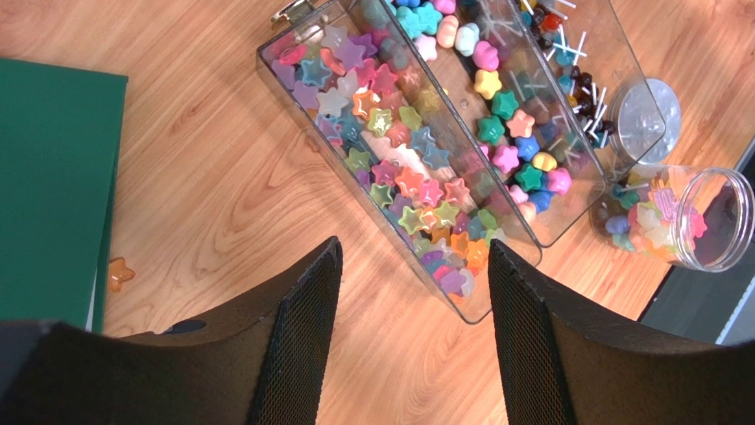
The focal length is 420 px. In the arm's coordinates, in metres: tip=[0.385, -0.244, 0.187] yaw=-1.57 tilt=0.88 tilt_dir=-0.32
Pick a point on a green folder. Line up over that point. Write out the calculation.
Green folder: at (45, 191)
Spot straight below the gripper: (333, 208)
Gap right in the picture ~ -0.160 m
Gap up in the picture ~ 0.016 m
Picture right, in the arm's axes = (cos(yaw), sin(yaw)) = (cos(-1.57), sin(-1.57)) = (0.001, -1.000)
Picture up, in the arm's axes = (-sin(yaw), cos(yaw)) = (1.000, 0.001)
Move = gap right * picture right + gap up * picture up = -0.160 * (0.001, -1.000) + 0.016 * (1.000, 0.001) = (0.016, 0.160) m
Target = tip + move = (0.385, -0.244) + (0.016, 0.160) = (0.401, -0.084) m
Length of the move = sqrt(0.016**2 + 0.160**2) = 0.161 m
Lined up already (within 0.02 m)? 0.161 >= 0.02, so no
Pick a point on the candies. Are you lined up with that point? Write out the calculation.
Candies: at (424, 152)
Spot straight below the gripper: (333, 208)
Gap right in the picture ~ 0.069 m
Gap up in the picture ~ 0.043 m
Picture right, in the arm's axes = (cos(yaw), sin(yaw)) = (cos(-1.57), sin(-1.57)) = (0.001, -1.000)
Picture up, in the arm's axes = (-sin(yaw), cos(yaw)) = (1.000, 0.001)
Move = gap right * picture right + gap up * picture up = 0.069 * (0.001, -1.000) + 0.043 * (1.000, 0.001) = (0.043, -0.069) m
Target = tip + move = (0.385, -0.244) + (0.043, -0.069) = (0.428, -0.313) m
Length of the move = sqrt(0.043**2 + (-0.069)**2) = 0.081 m
Lined up (within 0.02 m)? 0.081 >= 0.02, so no
